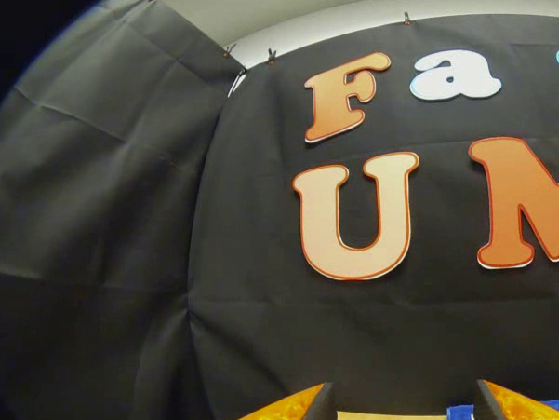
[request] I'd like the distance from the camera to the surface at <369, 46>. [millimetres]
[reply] Its depth is about 849 millimetres.
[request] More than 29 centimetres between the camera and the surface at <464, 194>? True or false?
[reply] True
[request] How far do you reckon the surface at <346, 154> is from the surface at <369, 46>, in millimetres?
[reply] About 495 millimetres apart.
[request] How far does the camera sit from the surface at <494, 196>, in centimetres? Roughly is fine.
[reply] 50 centimetres from the camera.
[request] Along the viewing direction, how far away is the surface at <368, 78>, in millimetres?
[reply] The depth is 788 millimetres.
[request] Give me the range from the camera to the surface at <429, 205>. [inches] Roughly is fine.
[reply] 23 inches.
